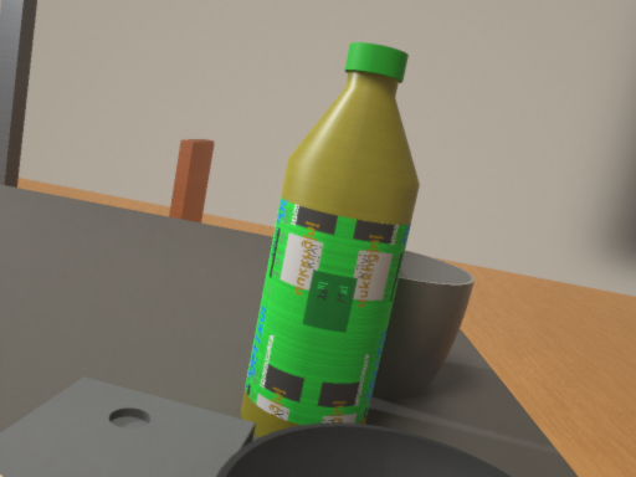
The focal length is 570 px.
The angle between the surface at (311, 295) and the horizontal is 90 deg.
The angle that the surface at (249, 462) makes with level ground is 63 deg.
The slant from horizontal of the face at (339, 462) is 50 deg.
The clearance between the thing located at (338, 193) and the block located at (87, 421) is 0.022 metres.
